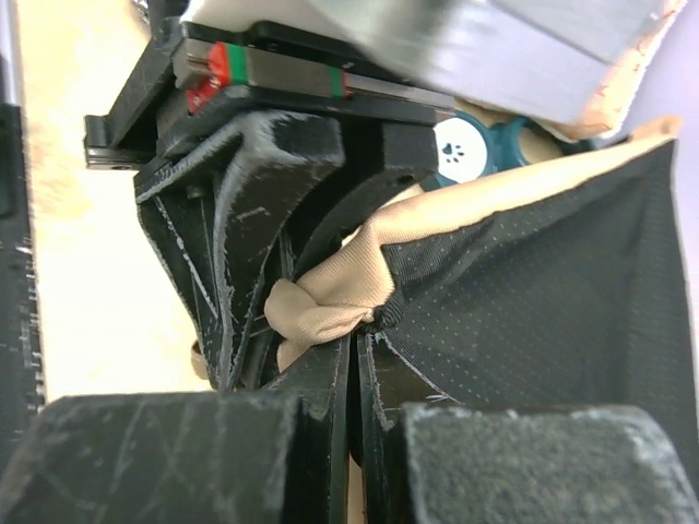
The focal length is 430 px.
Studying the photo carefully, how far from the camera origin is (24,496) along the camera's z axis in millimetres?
29

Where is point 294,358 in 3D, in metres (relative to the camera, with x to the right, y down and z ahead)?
(-0.019, 0.027, 0.130)

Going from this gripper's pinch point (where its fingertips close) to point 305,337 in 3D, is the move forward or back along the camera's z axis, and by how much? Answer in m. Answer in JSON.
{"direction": "back", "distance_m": 0.028}

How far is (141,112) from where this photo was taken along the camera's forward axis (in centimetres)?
11.2

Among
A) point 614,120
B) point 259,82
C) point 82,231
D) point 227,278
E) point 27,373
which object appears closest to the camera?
point 259,82

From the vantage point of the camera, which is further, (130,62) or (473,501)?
(130,62)

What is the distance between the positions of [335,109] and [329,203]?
0.032 meters

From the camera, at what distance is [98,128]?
0.135m

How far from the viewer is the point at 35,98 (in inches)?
18.88

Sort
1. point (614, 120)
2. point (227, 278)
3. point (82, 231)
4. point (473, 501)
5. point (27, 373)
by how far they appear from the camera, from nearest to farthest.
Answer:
point (473, 501), point (227, 278), point (27, 373), point (82, 231), point (614, 120)

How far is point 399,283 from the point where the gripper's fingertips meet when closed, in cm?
2.3

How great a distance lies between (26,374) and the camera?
0.412 metres

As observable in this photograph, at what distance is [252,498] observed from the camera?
0.096 ft

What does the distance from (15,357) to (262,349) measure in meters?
0.403

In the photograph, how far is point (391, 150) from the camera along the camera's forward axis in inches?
4.04

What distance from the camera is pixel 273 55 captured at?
0.083m

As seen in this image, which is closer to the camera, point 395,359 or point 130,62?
point 395,359

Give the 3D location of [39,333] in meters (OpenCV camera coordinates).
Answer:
(-0.318, 0.065, 0.424)

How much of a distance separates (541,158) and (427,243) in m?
0.548

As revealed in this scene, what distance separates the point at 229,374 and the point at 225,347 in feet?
0.047

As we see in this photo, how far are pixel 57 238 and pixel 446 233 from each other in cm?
45.7

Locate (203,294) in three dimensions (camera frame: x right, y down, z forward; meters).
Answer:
(-0.054, 0.009, 0.151)

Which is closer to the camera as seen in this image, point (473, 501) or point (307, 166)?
point (473, 501)

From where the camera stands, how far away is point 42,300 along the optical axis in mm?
433

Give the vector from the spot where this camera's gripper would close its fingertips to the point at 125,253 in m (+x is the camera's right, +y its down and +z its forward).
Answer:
(-0.251, -0.034, 0.313)

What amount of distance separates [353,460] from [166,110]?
97mm

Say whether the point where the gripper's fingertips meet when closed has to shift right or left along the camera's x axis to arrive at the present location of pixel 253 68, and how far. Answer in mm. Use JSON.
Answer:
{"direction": "left", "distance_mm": 18}
